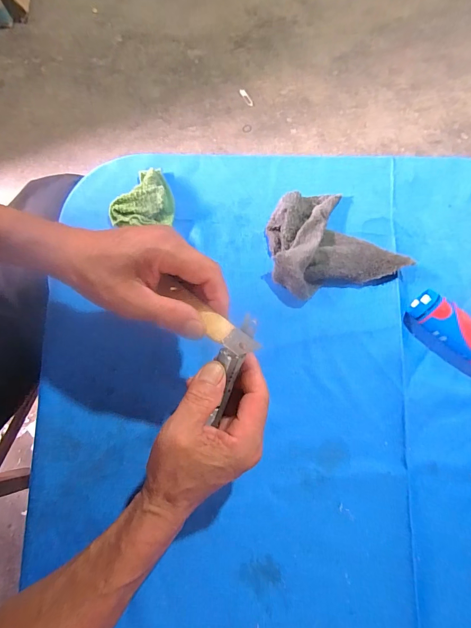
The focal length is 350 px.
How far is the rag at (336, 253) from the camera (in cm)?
38.9
